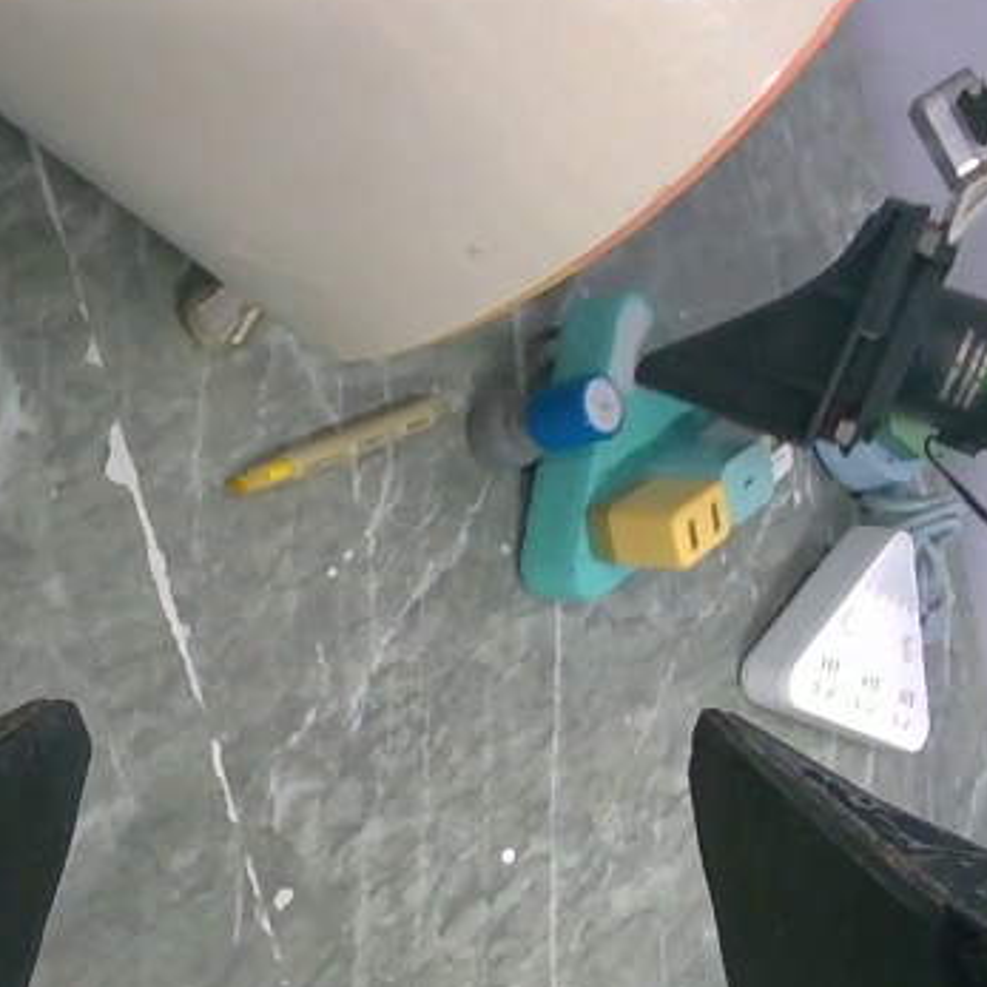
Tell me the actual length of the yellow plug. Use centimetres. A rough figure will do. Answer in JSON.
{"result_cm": 6}
